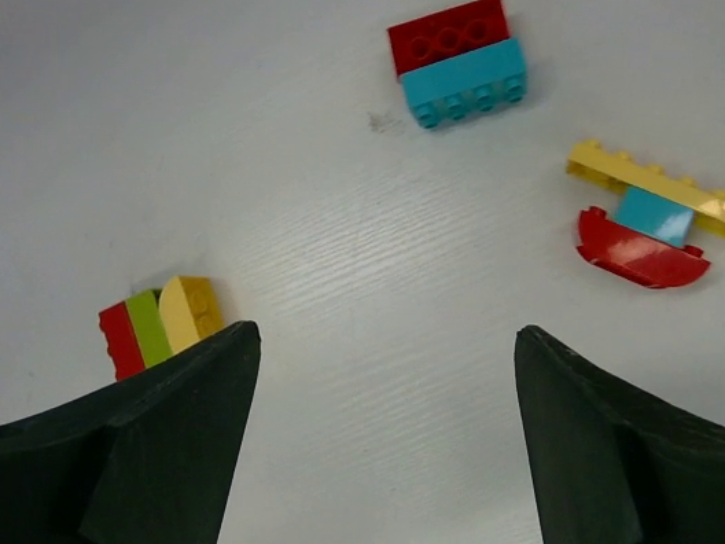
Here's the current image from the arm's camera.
If the yellow strip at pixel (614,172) were pushed a little toward the left edge of the frame, would it get farther from the centre? no
Suppose the lime green brick at pixel (143,313) is rotated so it points at the yellow strip. Does it then point left or right in the camera's view? right
Which side of the small red plastic brick at pixel (457,30) needs a block so the lime green brick at pixel (143,313) can't slide sideways into it, right or left, from the camera's view? left
